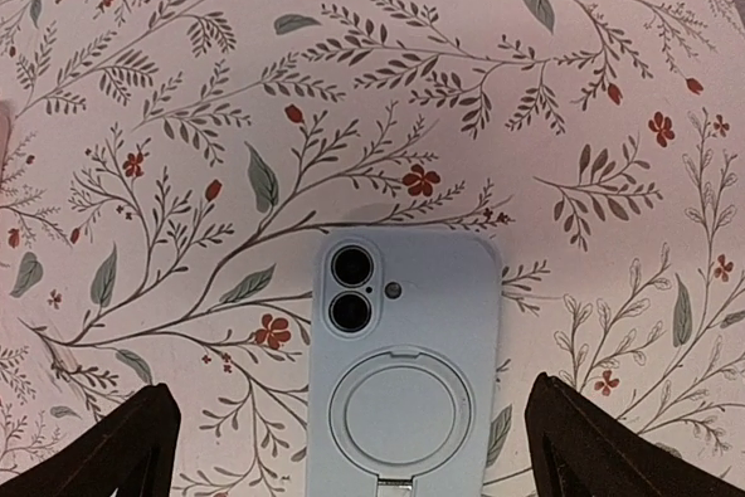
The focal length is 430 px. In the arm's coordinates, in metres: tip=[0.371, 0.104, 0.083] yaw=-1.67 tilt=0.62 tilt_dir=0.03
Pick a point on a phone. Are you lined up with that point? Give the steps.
Phone: pixel (405, 308)
Spot straight below the gripper: (365, 356)
Offset right in the image ~ 0.016 m
Offset up in the image ~ 0.019 m
Image right, in the arm's axes = (cos(yaw), sin(yaw)) = (cos(-1.67), sin(-1.67)) = (-0.099, -0.995)
Image up, in the arm's axes = (-sin(yaw), cos(yaw)) = (0.995, -0.099)
Move = offset right * image right + offset up * image up = 0.016 * (-0.099, -0.995) + 0.019 * (0.995, -0.099) = (0.017, -0.018) m
New position = tip + move = (0.371, 0.104) + (0.017, -0.018) = (0.388, 0.086) m
Distance to move = sqrt(0.017**2 + (-0.018)**2) = 0.025 m
Lined up (within 0.02 m)? 0.025 >= 0.02, so no
